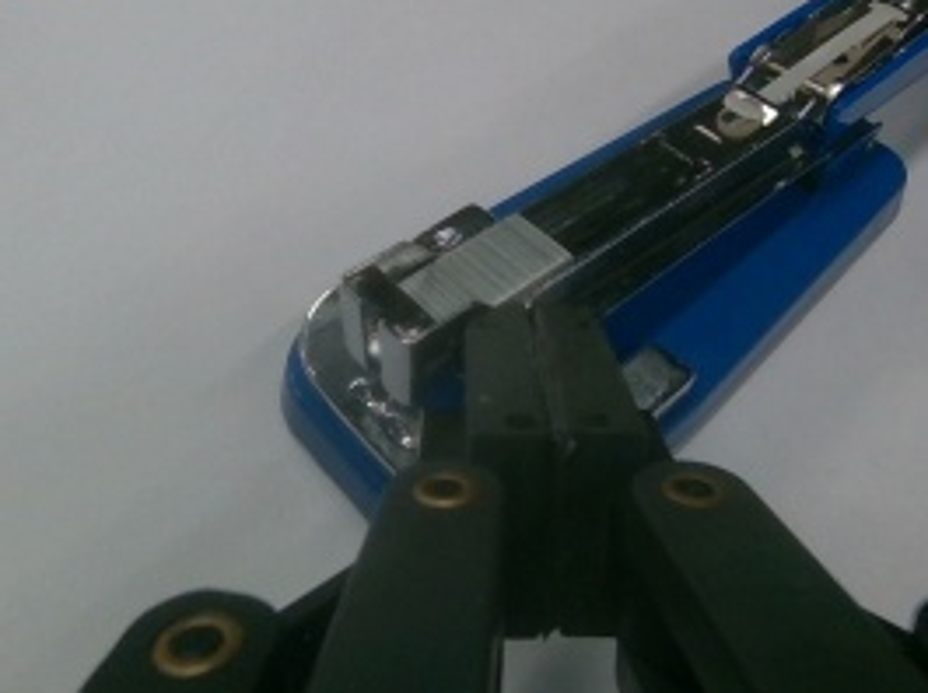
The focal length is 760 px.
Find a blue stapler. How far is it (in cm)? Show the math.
Pixel: (691, 232)
Edges: (660, 118), (787, 331)
Size in the image = √((787 − 660)² + (331 − 118)²) = 248 px
Real size ≈ 4.5 cm
Depth = focal length × real size / size in the image = 760 × 4.5 / 248 = 13.8 cm
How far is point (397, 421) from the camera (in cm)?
10.3
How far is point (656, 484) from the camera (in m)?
0.07
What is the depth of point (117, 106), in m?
0.19
